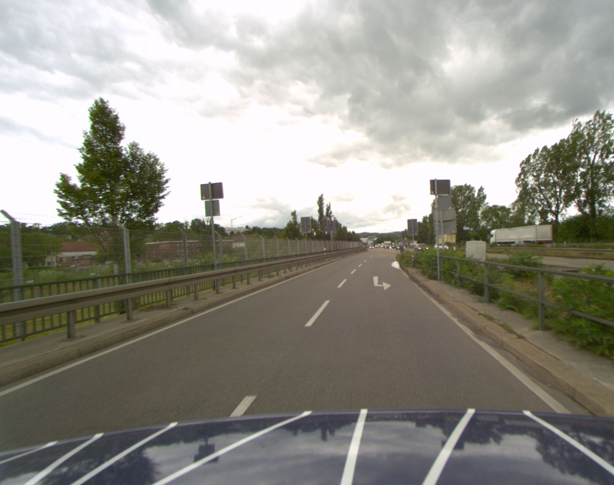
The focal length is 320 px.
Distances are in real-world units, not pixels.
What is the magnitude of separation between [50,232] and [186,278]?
14.9 feet

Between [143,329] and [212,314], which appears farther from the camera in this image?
[212,314]

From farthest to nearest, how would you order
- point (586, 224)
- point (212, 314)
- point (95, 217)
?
point (586, 224) → point (95, 217) → point (212, 314)

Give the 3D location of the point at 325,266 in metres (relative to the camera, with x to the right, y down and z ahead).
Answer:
(1.89, 2.07, 27.65)

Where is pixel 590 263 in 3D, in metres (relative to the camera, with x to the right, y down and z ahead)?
(19.02, 1.39, 18.15)

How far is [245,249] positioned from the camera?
1628cm

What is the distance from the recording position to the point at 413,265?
2009 centimetres

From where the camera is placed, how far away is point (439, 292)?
10.0m

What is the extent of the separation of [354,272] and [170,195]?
40.0 feet

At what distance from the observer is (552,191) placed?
5796cm

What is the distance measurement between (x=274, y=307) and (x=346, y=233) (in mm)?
55926

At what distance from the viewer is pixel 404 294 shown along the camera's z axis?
1088cm

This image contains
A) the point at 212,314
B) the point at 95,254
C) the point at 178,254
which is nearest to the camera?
the point at 95,254

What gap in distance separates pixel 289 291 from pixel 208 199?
456 centimetres

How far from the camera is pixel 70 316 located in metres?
6.20

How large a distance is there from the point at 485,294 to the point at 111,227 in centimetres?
1004

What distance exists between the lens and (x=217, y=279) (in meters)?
11.4

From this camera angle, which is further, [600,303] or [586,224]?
[586,224]

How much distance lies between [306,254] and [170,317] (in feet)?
64.4

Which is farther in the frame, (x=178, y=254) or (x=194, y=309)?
(x=178, y=254)

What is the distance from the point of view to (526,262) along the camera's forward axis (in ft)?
32.3

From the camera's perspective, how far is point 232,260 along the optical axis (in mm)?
14849

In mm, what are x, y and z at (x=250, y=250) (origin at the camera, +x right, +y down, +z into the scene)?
(-2641, 442, 16798)
